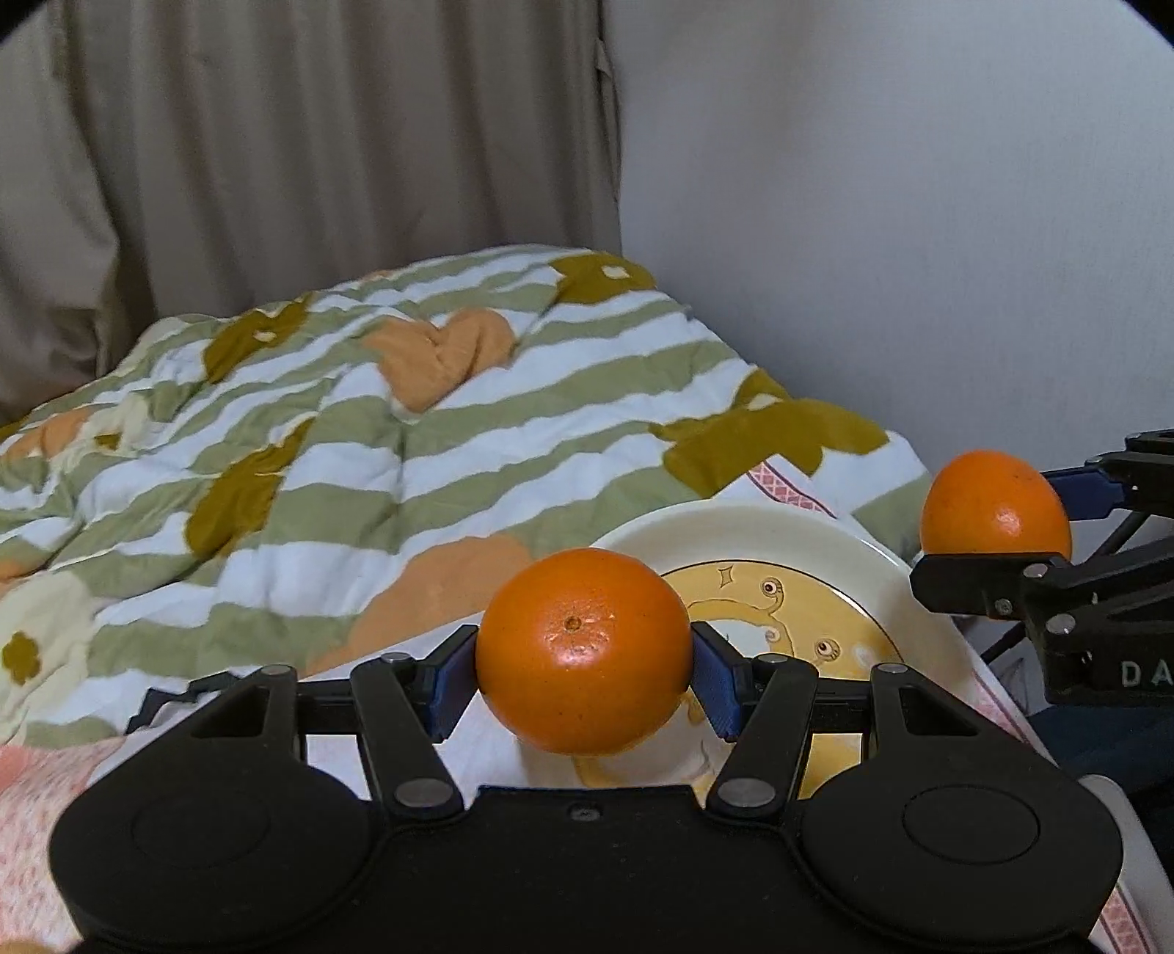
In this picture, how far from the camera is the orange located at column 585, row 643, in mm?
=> 124mm.
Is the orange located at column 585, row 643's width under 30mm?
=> Nope.
